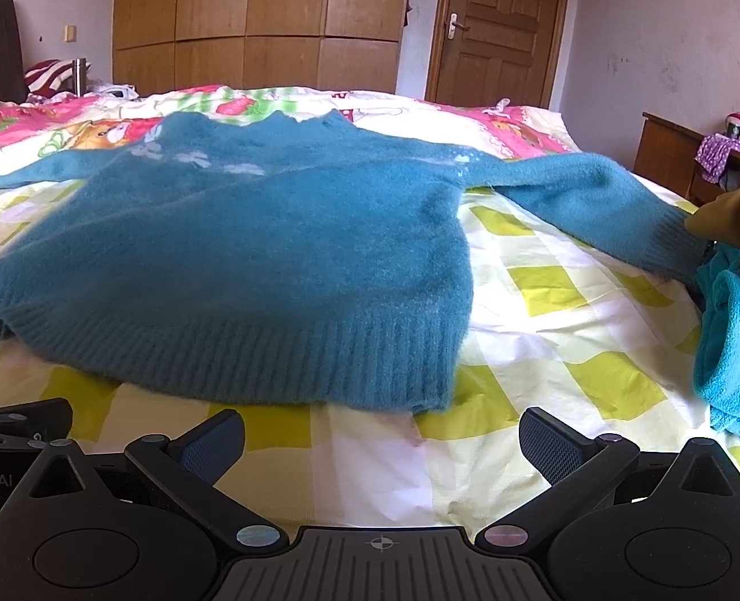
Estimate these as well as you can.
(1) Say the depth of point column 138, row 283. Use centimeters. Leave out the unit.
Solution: 26
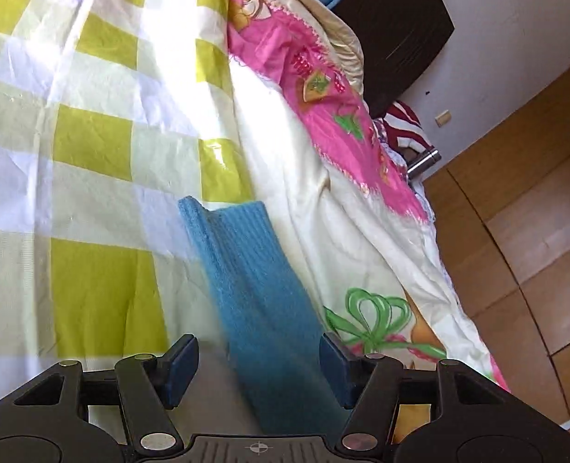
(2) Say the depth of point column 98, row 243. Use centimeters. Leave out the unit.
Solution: 15
